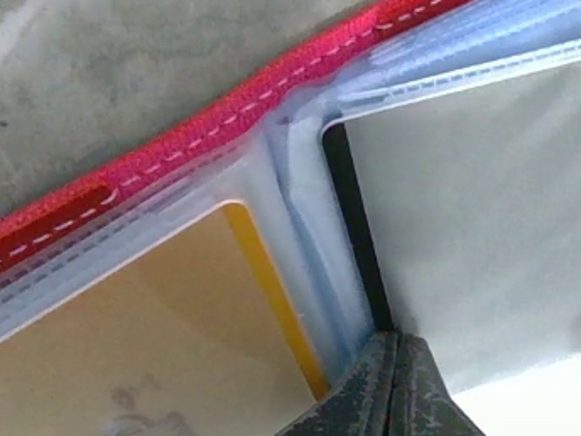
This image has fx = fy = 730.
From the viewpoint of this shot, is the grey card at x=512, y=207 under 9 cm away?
No

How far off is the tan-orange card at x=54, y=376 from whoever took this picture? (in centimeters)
Roughly 9.7 cm

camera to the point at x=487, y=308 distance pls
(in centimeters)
Roughly 14.0 cm

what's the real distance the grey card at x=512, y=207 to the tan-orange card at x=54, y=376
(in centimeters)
Roughly 7.5 cm

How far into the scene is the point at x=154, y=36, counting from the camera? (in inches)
Roughly 3.7 in

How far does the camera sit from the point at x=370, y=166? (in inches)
Roughly 4.4 in

